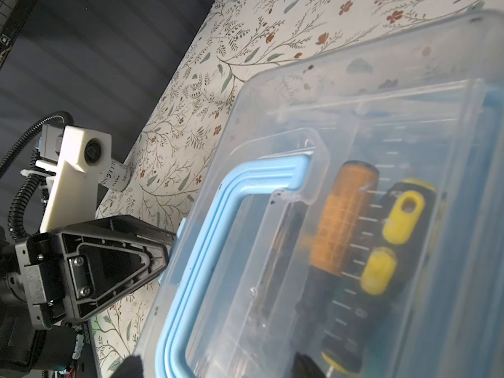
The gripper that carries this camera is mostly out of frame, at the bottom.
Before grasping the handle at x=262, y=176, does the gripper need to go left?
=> No.
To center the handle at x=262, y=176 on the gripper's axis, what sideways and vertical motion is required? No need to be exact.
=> 2 centimetres right and 4 centimetres up.
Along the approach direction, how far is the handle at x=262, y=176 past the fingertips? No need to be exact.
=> 7 centimetres.
